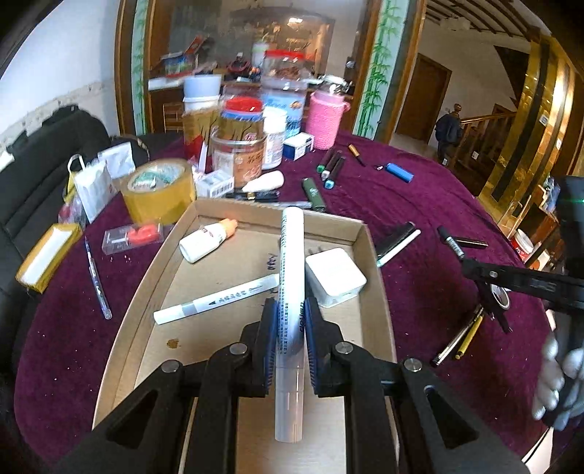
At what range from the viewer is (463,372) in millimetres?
168

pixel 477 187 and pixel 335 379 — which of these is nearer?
pixel 335 379

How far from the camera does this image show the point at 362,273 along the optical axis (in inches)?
9.04

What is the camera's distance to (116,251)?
22.0cm

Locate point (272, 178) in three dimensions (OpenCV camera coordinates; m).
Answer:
(-0.029, -0.104, 0.338)

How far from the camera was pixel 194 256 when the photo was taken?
21.8cm

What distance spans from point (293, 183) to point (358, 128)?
3.929 feet

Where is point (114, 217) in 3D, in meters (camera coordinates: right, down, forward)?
(-0.267, -0.043, 0.260)

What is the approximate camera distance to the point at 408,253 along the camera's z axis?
0.295 metres

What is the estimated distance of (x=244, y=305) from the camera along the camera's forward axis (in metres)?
0.202

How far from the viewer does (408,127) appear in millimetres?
3955

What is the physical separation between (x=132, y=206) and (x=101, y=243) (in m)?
0.070

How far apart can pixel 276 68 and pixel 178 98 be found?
101.2cm

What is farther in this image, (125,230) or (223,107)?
(223,107)

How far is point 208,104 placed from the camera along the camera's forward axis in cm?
33.0

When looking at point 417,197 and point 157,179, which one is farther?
point 417,197

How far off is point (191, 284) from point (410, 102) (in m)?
5.251

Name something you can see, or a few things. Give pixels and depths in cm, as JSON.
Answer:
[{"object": "pink-covered bottle", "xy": [325, 117], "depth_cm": 45.0}, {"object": "blue lighter", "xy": [400, 172], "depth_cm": 48.1}, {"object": "white charger block", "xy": [334, 276], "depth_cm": 21.1}, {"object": "orange cap", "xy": [229, 227], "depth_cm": 25.0}, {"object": "tape roll", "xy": [159, 190], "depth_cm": 23.6}, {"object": "long white marker", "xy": [291, 277], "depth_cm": 12.9}]
